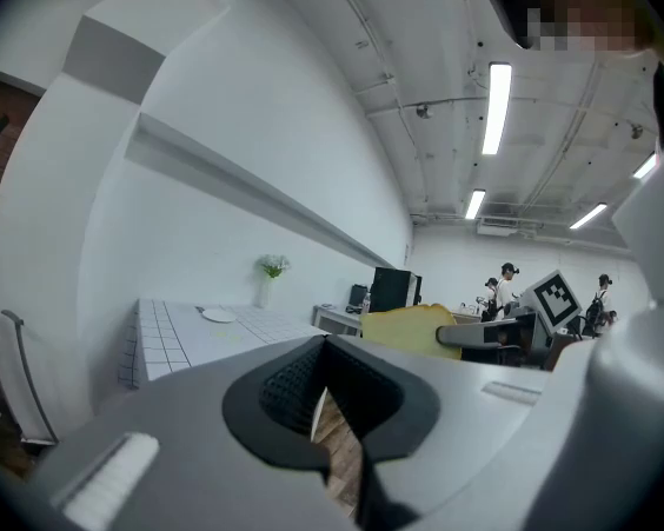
<question>What distance is the plate near <220, 317> from the camera at in centimeters? Digits only.</question>
<answer>74.3</answer>
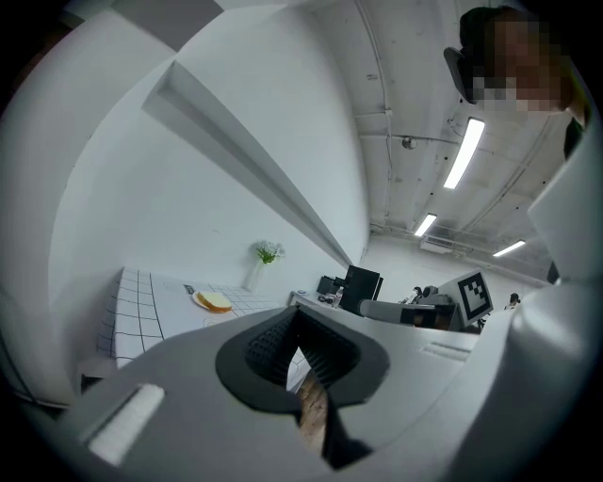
<question>What distance is the spot at <208, 120> from the camera at in centimeters? Digits only.</question>
<answer>45.9</answer>
